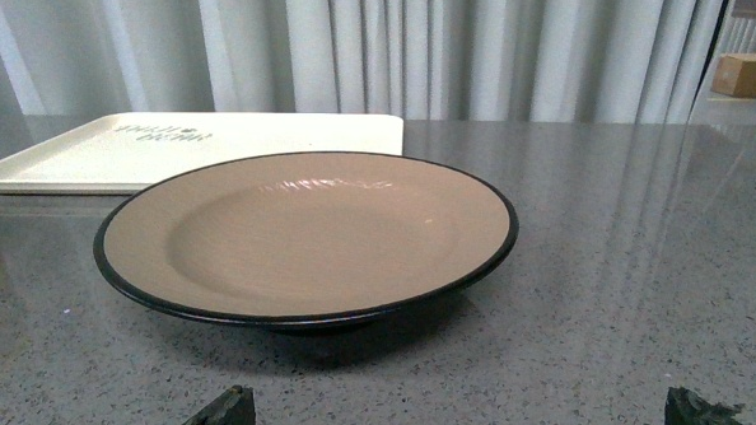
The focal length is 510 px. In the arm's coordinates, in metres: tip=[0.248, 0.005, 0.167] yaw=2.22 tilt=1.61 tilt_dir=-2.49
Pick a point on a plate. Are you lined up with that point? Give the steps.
Plate: at (326, 238)
Spot straight below the gripper: below the picture
Error right in the picture ≈ -0.061 m
Error up in the picture ≈ 0.219 m
Picture right, in the arm's axes = (cos(yaw), sin(yaw)) = (cos(2.22), sin(2.22)) = (-0.605, 0.797)
Picture up, in the arm's axes = (-sin(yaw), cos(yaw)) = (-0.797, -0.605)
Move = error right × picture right + error up × picture up = -0.061 × (-0.605, 0.797) + 0.219 × (-0.797, -0.605) = (-0.138, -0.181) m
New position = tip + move = (0.248, 0.005) + (-0.138, -0.181) = (0.110, -0.176) m
Length of the move = √((-0.138)² + (-0.181)²) = 0.228 m
Lined up (within 0.02 m)? 0.228 ≥ 0.02, so no
